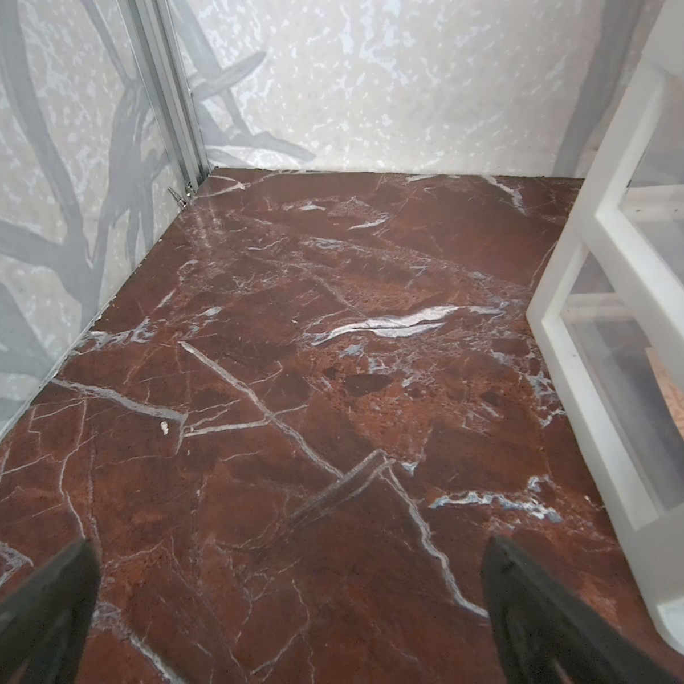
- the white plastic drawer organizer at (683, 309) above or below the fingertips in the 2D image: Above.
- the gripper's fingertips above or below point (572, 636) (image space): Above.
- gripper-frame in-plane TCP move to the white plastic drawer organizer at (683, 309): Right: 13.3 cm, up: 3.8 cm.
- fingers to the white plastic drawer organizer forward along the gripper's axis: 5.7 cm.
